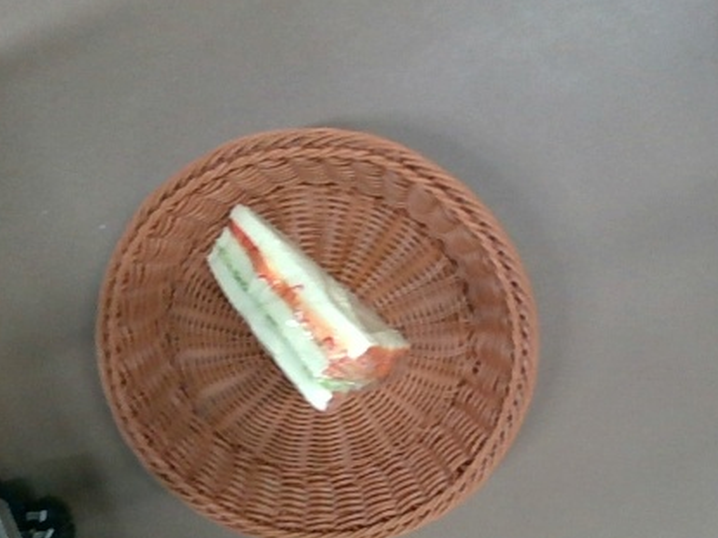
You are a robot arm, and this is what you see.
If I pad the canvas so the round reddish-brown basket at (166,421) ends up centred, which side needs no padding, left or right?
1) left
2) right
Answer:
2)
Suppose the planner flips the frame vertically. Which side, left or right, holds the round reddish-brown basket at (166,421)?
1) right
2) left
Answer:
2)
